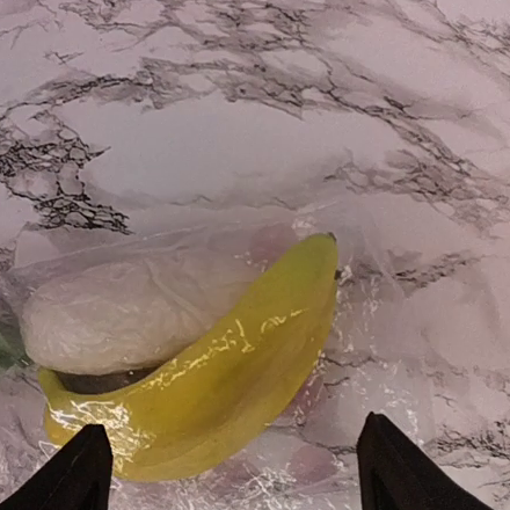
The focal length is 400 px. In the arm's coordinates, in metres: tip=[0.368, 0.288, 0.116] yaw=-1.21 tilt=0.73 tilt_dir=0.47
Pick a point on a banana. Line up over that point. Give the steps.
Banana: at (187, 417)
Where the gripper would land: (246, 408)
Gap right in the image ~ -0.022 m
Gap up in the image ~ -0.002 m
Image right, in the arm's axes = (cos(yaw), sin(yaw)) = (cos(-1.21), sin(-1.21)) = (0.353, -0.936)
Image up, in the arm's axes = (-sin(yaw), cos(yaw)) = (0.936, 0.353)
Move = gap right * image right + gap up * image up = -0.022 * (0.353, -0.936) + (-0.002) * (0.936, 0.353) = (-0.010, 0.020) m
Goal = tip + move = (0.368, 0.288) + (-0.010, 0.020) = (0.358, 0.308) m
Length of the move = sqrt((-0.010)**2 + 0.020**2) = 0.022 m
Lined up before the move (within 0.02 m)? 0.022 >= 0.02, so no
